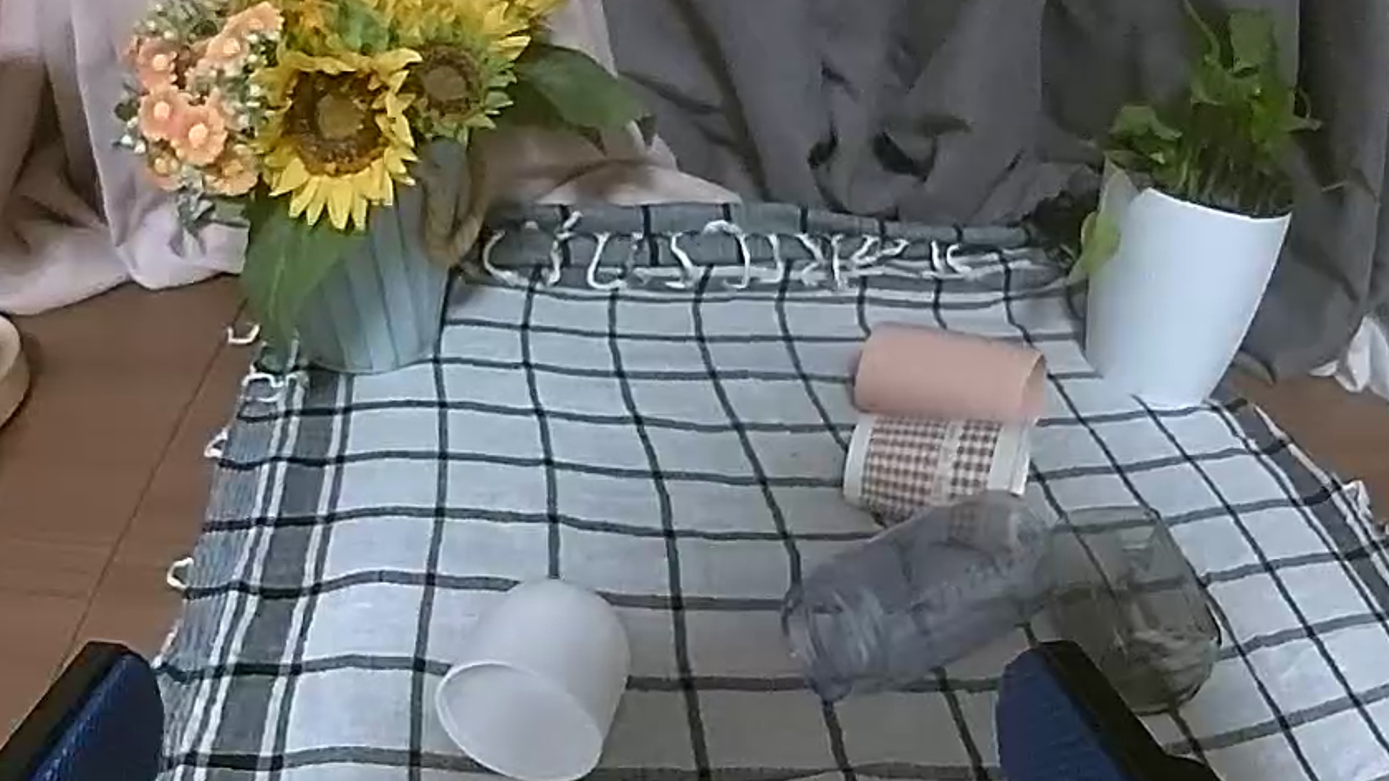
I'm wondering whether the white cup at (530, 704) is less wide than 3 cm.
no
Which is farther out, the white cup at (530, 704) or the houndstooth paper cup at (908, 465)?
the houndstooth paper cup
